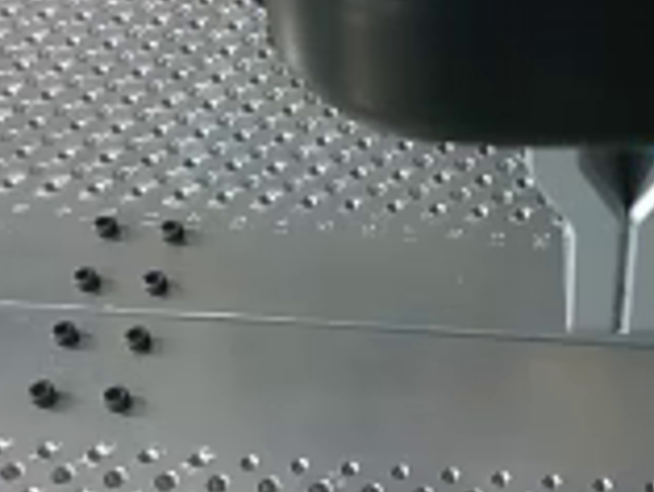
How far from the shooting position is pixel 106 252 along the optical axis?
0.590 meters

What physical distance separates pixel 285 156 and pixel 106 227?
8.9 cm

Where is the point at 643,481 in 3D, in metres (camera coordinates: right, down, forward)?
(0.123, 0.093, 0.485)

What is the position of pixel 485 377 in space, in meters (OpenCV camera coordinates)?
(0.065, 0.055, 0.524)

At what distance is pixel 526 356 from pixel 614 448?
57 mm

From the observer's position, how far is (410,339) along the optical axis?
54.1cm

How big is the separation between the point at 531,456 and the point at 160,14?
0.332 meters

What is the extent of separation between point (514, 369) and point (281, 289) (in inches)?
4.35

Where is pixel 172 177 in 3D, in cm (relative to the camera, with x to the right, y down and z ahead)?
(-7.2, -3.2, 61.7)

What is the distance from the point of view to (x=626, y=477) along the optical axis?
48.6cm

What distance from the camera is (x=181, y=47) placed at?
0.678 meters

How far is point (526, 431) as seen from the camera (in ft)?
1.656

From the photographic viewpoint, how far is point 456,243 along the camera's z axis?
57.2cm

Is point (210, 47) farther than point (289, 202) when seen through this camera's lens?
Yes

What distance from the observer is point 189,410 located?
0.530 metres

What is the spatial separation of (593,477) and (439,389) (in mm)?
75

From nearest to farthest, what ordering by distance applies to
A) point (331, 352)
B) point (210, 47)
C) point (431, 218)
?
point (331, 352)
point (431, 218)
point (210, 47)

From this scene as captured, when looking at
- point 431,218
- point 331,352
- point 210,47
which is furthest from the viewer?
point 210,47

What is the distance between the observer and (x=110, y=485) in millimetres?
516

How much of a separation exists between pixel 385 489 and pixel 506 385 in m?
0.068

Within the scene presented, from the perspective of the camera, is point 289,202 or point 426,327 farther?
point 289,202

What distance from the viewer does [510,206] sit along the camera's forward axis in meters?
0.584

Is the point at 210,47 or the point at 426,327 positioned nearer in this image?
the point at 426,327
